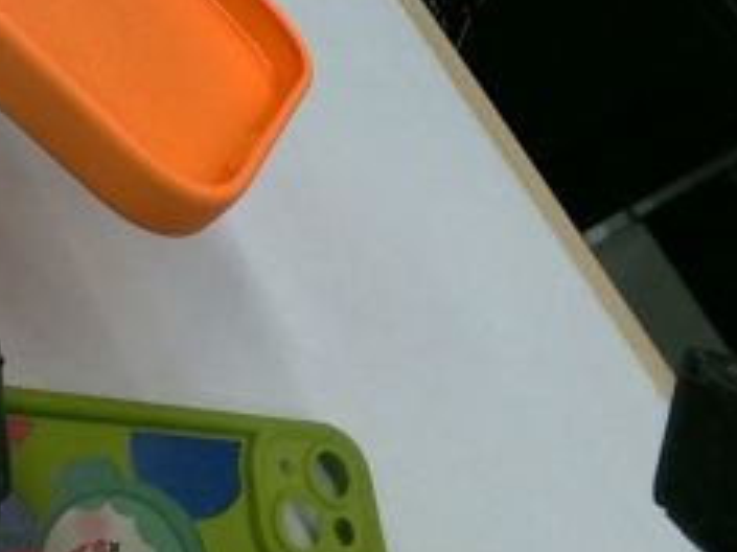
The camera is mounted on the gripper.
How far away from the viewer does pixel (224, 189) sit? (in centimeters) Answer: 10 centimeters
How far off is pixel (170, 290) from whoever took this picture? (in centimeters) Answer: 18 centimeters
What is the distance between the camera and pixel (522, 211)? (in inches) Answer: 15 inches
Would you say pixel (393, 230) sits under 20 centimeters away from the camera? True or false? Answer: false
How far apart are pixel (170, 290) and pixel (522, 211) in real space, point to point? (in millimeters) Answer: 246 millimeters
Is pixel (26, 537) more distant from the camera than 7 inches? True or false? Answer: false
